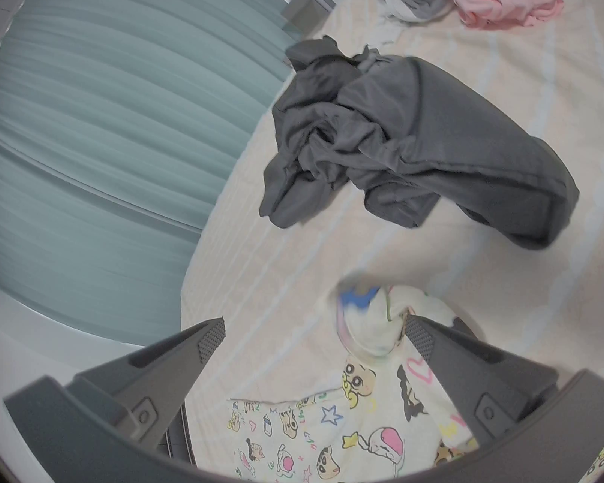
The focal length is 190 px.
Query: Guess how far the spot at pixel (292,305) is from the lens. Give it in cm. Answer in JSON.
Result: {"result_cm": 27.9}
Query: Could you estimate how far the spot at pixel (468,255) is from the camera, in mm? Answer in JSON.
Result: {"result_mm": 125}
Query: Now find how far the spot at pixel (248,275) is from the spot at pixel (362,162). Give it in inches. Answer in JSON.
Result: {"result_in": 13.3}
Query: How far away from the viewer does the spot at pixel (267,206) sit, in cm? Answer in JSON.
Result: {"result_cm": 34.1}
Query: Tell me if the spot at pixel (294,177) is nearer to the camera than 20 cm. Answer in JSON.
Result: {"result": false}
